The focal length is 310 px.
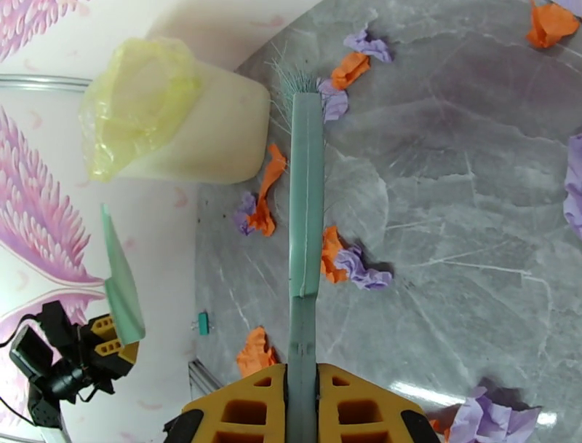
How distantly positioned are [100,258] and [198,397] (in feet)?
1.51

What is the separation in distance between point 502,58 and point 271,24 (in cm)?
42.5

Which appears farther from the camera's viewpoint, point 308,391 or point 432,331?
point 432,331

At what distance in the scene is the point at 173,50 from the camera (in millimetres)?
359

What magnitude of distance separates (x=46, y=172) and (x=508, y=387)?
3.053 feet

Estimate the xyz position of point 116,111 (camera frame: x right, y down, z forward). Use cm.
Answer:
(-23.2, -14.1, 31.8)

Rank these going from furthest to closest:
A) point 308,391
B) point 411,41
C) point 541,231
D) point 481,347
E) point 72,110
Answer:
point 72,110
point 411,41
point 481,347
point 541,231
point 308,391

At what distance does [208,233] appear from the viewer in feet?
2.21

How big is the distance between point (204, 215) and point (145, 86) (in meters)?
0.40

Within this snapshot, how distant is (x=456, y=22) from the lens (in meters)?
0.23

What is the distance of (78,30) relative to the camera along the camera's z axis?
380mm

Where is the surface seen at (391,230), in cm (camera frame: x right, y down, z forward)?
(9.0, 0.8, 29.4)

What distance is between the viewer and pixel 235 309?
1.788ft

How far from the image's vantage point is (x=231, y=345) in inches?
21.81

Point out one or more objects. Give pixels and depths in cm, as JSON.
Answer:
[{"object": "desk", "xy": [451, 183], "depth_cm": 24.4}, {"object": "brush", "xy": [305, 190], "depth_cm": 8.5}]

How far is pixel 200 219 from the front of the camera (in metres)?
0.72

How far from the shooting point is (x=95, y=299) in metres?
0.64

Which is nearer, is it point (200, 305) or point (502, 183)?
point (502, 183)
